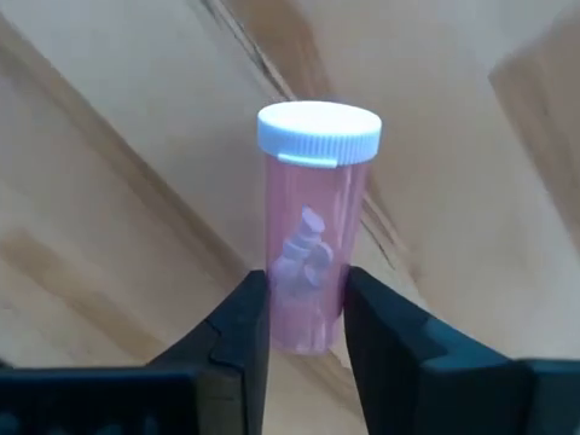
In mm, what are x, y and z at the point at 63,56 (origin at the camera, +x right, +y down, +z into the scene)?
(-55, -39, 91)

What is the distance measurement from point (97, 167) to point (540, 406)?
0.347 feet

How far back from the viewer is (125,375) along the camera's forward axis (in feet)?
0.111

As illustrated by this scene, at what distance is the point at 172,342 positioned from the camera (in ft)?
0.433

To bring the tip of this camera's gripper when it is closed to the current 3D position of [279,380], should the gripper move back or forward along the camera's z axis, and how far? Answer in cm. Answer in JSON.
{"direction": "forward", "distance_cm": 3.3}

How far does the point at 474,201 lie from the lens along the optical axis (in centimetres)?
11.9

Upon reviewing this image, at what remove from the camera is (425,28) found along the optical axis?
9.7 cm

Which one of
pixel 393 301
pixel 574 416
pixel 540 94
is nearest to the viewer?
pixel 574 416

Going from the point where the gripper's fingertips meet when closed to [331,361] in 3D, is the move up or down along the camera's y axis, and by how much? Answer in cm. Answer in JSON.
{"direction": "down", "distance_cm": 3.3}

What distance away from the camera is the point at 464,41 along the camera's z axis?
0.326ft

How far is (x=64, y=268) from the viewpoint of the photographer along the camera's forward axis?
11.6 centimetres

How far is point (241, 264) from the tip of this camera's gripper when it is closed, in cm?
2.4

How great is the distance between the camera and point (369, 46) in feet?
0.320

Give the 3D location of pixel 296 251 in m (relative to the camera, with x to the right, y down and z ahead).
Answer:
(0.001, 0.008, 0.094)

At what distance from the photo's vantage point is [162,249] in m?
0.116

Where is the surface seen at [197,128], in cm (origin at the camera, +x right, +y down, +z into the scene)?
(-2.4, -2.3, 10.2)

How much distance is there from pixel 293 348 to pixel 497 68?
90 millimetres

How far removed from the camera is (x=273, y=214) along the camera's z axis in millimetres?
95

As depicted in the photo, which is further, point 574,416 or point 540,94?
point 540,94

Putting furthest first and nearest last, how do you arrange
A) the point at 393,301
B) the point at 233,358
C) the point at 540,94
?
the point at 540,94 > the point at 393,301 > the point at 233,358

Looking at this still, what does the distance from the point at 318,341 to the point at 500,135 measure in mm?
76

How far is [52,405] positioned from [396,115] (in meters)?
0.098

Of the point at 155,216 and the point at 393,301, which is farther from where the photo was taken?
the point at 155,216

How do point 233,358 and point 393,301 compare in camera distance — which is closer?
point 233,358

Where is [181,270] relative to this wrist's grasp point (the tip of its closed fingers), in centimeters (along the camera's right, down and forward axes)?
(-3.9, -0.2, 1.0)

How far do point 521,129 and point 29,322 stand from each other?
16.1 centimetres

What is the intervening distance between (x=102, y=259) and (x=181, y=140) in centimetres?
4.5
